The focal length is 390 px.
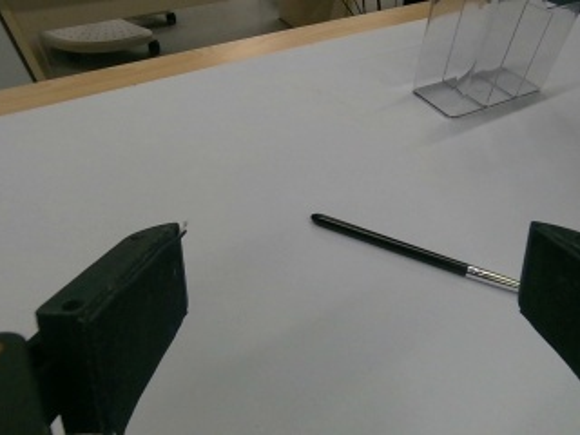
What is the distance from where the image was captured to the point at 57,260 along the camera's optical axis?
0.796 feet

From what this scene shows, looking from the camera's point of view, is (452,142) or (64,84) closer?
(452,142)

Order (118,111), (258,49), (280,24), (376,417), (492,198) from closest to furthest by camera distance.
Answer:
(376,417) → (492,198) → (118,111) → (258,49) → (280,24)

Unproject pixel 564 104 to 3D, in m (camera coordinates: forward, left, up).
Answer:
(0.363, -0.266, 0.110)

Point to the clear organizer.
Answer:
[495, 53]

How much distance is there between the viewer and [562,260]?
3.04 inches

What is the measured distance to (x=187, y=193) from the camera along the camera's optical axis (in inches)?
11.13

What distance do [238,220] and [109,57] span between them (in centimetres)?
179.8

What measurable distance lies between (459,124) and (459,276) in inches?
6.67

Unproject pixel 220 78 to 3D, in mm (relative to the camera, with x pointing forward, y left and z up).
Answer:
(398, 69, 139)

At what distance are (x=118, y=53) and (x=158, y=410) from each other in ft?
6.257

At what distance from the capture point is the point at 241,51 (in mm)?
478

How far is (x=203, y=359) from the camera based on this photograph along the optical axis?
0.198m

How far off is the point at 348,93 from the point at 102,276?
1.128 feet

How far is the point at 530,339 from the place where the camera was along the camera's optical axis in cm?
20.1

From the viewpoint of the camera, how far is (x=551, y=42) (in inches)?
13.24

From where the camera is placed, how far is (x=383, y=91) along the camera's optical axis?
38.0cm

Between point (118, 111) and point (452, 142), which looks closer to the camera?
point (452, 142)
